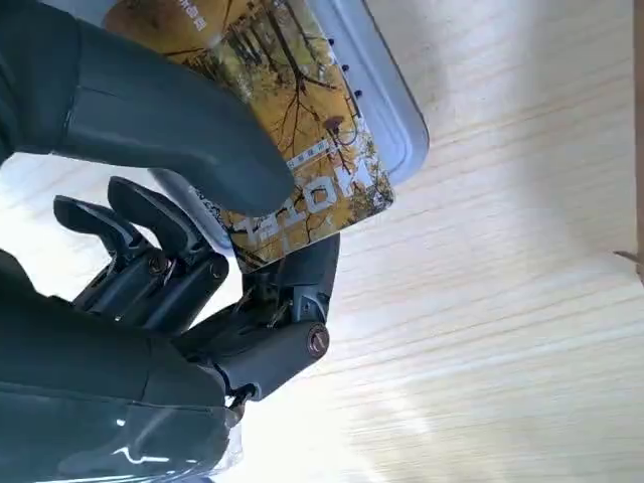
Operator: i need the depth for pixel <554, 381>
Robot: 23 cm
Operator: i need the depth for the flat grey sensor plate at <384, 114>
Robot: 14 cm
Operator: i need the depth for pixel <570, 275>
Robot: 19 cm
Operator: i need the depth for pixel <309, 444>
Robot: 29 cm
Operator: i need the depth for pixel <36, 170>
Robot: 17 cm
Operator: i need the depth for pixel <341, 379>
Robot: 24 cm
